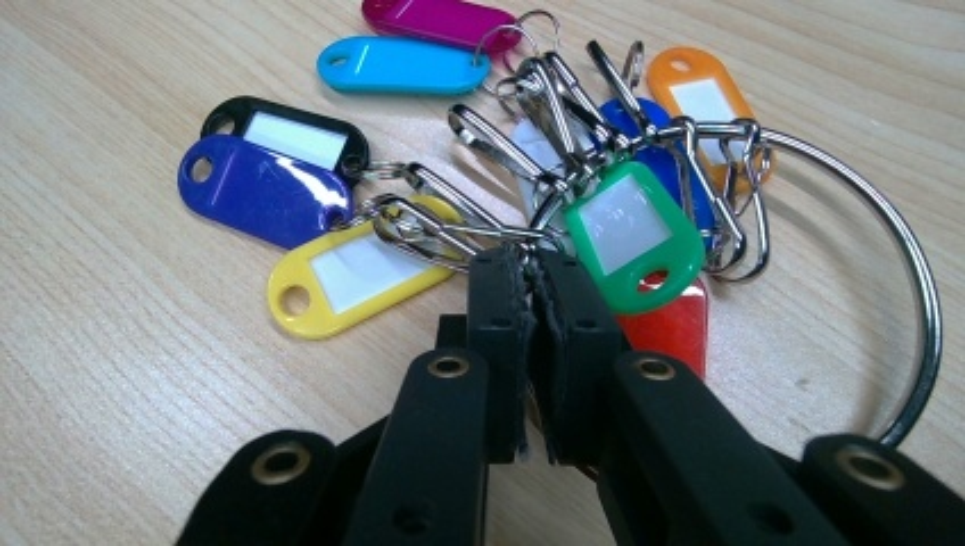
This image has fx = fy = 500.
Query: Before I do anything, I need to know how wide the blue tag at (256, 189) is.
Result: ~2.1 centimeters.
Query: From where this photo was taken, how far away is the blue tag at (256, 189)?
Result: ~12.1 centimeters.
